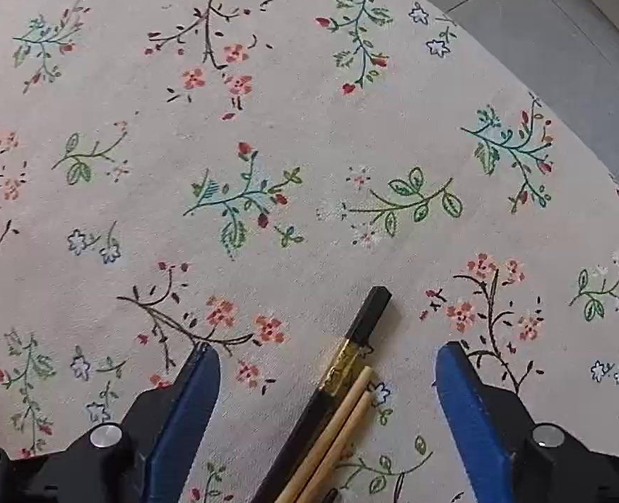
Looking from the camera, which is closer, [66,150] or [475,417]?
[475,417]

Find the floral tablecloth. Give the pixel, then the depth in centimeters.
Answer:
(162, 121), 16.1 centimeters

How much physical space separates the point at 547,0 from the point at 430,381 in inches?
23.84

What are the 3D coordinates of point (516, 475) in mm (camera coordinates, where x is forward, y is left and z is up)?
(68, -39, -43)

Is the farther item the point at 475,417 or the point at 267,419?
the point at 267,419

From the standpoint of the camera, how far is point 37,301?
0.150 m

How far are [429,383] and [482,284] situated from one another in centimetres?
4.3

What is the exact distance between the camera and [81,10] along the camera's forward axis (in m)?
0.167

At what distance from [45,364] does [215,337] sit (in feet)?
0.241

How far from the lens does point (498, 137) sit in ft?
0.544

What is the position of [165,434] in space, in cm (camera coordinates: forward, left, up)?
(7.9, 2.9, -3.7)

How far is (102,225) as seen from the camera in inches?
6.11

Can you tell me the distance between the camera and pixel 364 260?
0.516 ft

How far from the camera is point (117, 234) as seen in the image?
0.155 meters

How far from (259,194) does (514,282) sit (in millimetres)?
104

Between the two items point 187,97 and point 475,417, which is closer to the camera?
point 475,417

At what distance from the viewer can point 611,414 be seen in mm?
152

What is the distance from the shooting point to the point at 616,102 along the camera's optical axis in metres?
0.467
